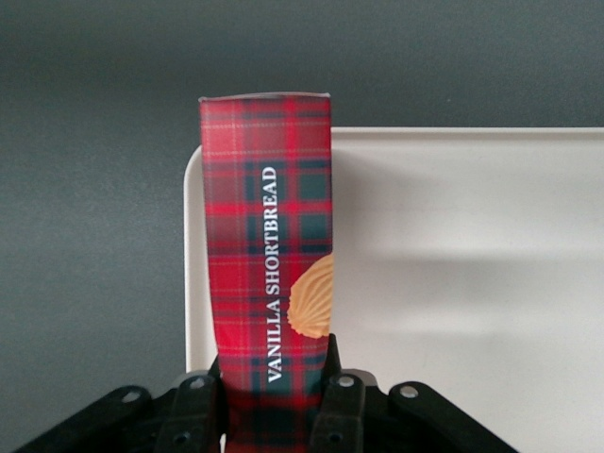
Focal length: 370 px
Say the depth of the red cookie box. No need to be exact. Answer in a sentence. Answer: The estimated depth of the red cookie box from the camera is 5 inches.
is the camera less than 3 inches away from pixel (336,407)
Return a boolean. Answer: False
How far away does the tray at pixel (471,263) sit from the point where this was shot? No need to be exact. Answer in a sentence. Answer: From the viewpoint of this photo, the tray at pixel (471,263) is 9 inches away.
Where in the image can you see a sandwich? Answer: I don't see the sandwich anywhere in the frame.
